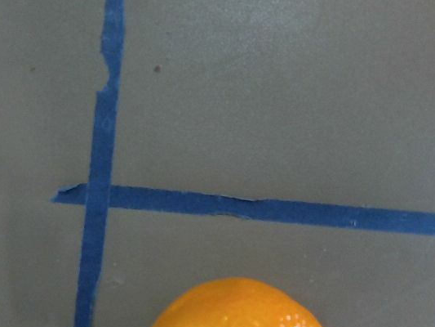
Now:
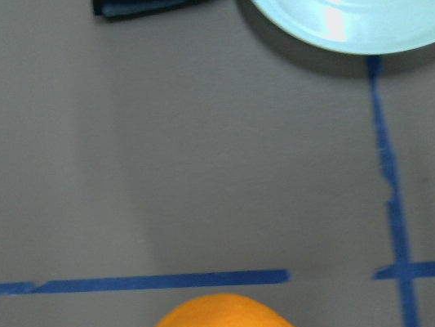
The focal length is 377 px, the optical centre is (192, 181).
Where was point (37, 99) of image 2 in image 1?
out of view
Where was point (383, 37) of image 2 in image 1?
out of view
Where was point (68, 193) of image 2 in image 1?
out of view
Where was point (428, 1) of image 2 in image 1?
out of view
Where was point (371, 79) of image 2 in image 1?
out of view
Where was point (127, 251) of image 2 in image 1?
out of view
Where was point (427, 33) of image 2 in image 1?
out of view
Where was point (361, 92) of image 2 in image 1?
out of view
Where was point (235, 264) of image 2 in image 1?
out of view
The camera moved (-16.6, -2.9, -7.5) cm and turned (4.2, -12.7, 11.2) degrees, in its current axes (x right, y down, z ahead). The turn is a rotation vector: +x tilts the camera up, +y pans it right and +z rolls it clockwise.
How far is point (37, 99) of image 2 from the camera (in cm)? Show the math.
In image 1: out of view, so can't triangulate
Depth ≈ 31.7 cm
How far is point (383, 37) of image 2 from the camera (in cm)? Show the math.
In image 1: out of view, so can't triangulate
Depth ≈ 25.2 cm
